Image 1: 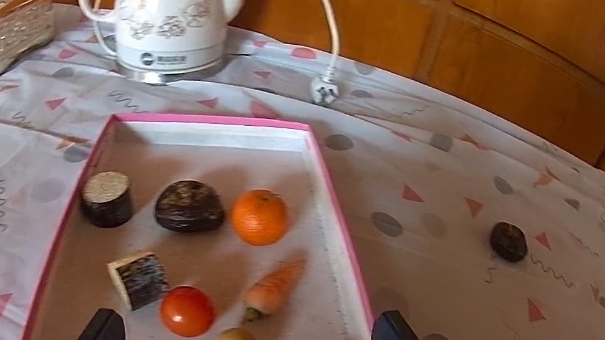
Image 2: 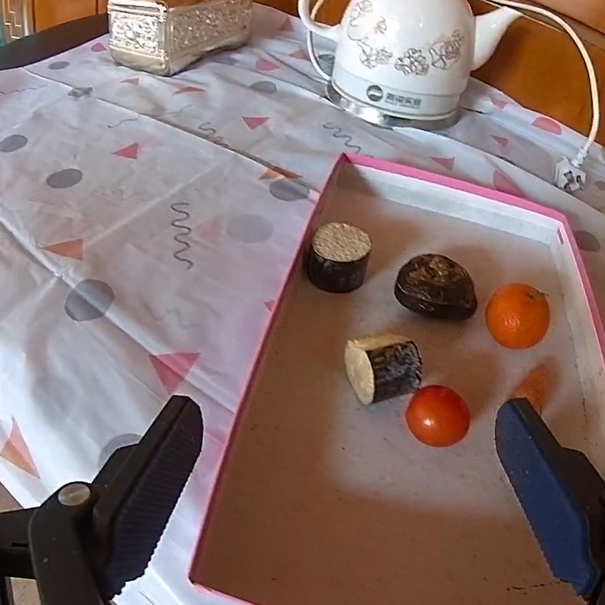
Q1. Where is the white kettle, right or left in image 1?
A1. left

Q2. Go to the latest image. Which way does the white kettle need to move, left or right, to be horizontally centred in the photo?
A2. left

